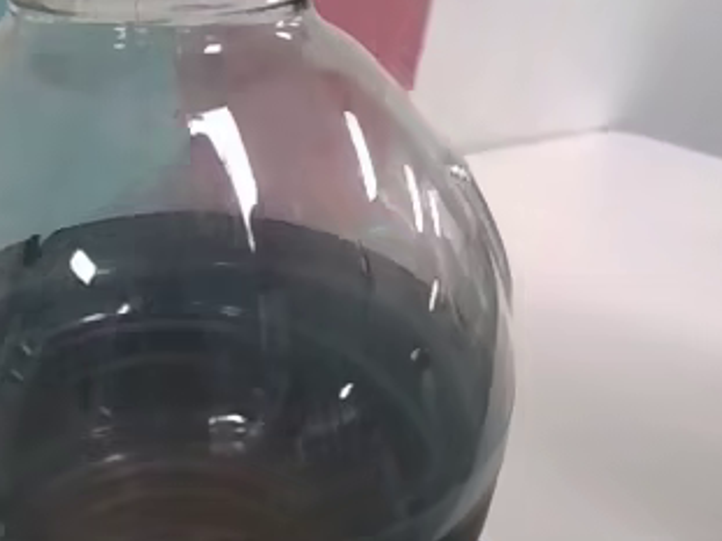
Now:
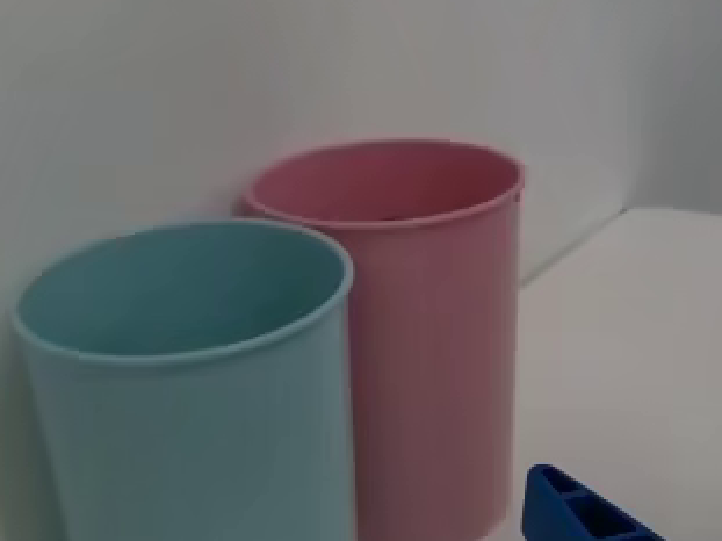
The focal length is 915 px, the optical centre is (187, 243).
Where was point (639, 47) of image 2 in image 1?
out of view
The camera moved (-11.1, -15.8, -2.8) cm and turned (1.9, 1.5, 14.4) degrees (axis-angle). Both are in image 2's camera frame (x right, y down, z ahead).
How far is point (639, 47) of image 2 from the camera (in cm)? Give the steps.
In image 1: out of view, so can't triangulate
Depth by eye ≈ 93.6 cm
